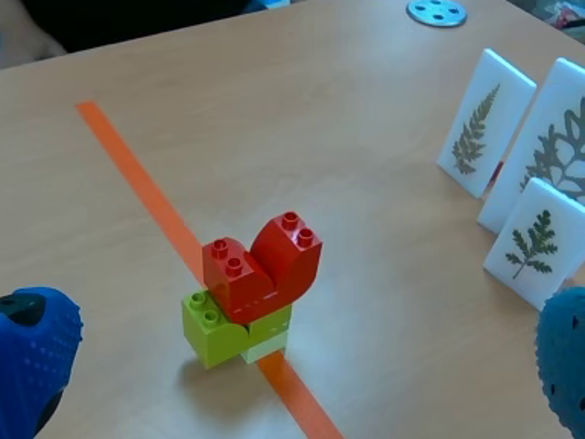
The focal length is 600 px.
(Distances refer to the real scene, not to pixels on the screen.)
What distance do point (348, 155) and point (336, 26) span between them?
253 mm

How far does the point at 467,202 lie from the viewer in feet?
1.78

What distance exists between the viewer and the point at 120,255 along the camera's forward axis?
45.1 cm

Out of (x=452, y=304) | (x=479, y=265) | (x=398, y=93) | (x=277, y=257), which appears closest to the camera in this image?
(x=277, y=257)

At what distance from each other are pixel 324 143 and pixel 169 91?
169 millimetres

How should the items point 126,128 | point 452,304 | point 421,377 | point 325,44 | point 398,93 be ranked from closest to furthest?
point 421,377 < point 452,304 < point 126,128 < point 398,93 < point 325,44

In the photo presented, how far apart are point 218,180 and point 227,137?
0.203 ft

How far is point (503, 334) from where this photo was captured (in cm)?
43.8

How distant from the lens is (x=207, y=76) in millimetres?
645

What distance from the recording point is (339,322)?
1.408ft

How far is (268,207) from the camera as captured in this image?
1.671ft

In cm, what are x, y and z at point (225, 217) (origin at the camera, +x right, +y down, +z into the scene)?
(-5.5, -0.1, 49.4)

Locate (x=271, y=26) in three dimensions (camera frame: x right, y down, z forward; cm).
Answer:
(-2.6, -22.7, 73.7)

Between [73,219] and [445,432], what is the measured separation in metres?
0.32

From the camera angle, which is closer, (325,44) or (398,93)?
(398,93)

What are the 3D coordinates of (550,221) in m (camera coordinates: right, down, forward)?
(0.178, 0.002, 0.424)

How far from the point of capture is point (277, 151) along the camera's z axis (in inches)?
22.23

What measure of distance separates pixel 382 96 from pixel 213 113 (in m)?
0.18

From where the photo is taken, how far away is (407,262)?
1.578 ft

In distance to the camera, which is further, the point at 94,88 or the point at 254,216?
the point at 94,88

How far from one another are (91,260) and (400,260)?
24.0 centimetres

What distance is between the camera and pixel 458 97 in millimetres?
666

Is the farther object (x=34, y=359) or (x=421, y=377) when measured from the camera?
(x=421, y=377)
